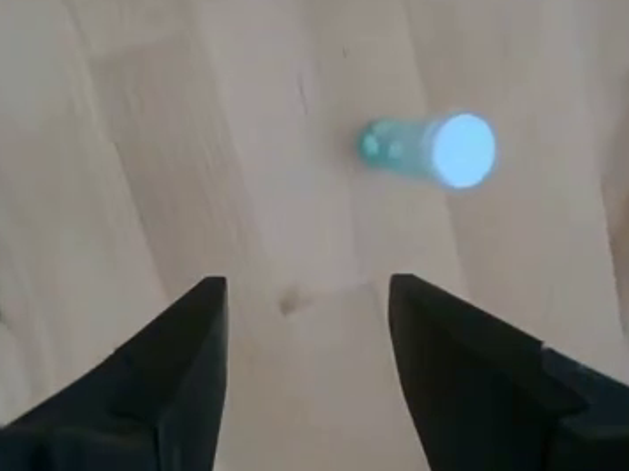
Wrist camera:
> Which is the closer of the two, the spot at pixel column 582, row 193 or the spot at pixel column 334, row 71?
spot at pixel column 334, row 71
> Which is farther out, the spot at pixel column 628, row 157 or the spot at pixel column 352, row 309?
spot at pixel column 628, row 157
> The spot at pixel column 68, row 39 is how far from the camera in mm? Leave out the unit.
208
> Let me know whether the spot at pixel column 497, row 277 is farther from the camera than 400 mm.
Nope.
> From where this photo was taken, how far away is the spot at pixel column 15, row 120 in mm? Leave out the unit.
207
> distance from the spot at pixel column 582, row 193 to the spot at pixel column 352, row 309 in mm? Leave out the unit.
138
